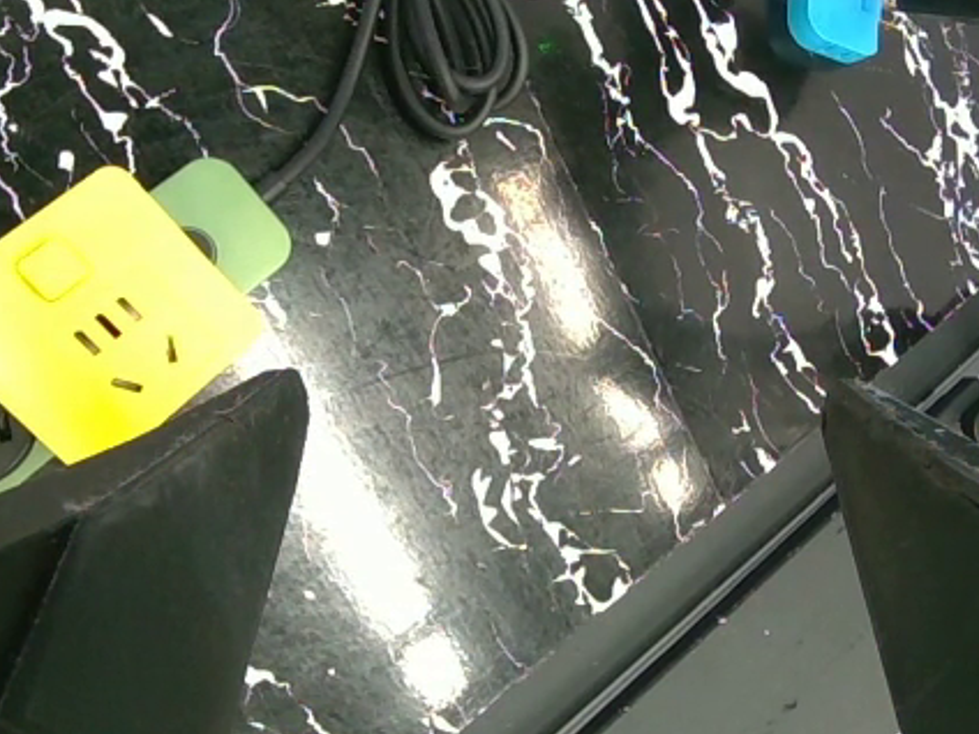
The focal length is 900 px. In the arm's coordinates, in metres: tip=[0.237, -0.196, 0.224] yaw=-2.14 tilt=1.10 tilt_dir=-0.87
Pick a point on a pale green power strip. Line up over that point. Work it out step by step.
Pale green power strip: pixel (213, 204)
Spot straight below the gripper: (281, 408)
Gap right in the image ≈ -0.033 m
Gap up in the image ≈ 0.067 m
Image right, in the arm's axes = (cos(yaw), sin(yaw)) = (cos(-2.14), sin(-2.14)) = (-0.539, -0.842)
Image up, in the arm's axes = (-sin(yaw), cos(yaw)) = (0.842, -0.539)
Move = gap right × image right + gap up × image up = -0.033 × (-0.539, -0.842) + 0.067 × (0.842, -0.539) = (0.074, -0.008) m
New position = tip + move = (0.237, -0.196) + (0.074, -0.008) = (0.311, -0.204) m
Length of the move = √(0.074² + (-0.008)²) = 0.074 m
Lined up to begin with (within 0.02 m)? 0.074 ≥ 0.02, so no
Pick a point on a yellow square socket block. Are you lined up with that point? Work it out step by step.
Yellow square socket block: pixel (91, 319)
Spot straight below the gripper: (281, 408)
Gap right in the image ≈ -0.067 m
Gap up in the image ≈ 0.020 m
Image right, in the arm's axes = (cos(yaw), sin(yaw)) = (cos(-2.14), sin(-2.14)) = (-0.539, -0.842)
Image up, in the arm's axes = (-sin(yaw), cos(yaw)) = (0.842, -0.539)
Move = gap right × image right + gap up × image up = -0.067 × (-0.539, -0.842) + 0.020 × (0.842, -0.539) = (0.053, 0.046) m
New position = tip + move = (0.237, -0.196) + (0.053, 0.046) = (0.290, -0.150) m
Length of the move = √(0.053² + 0.046²) = 0.070 m
Lined up (within 0.02 m)? 0.070 ≥ 0.02, so no
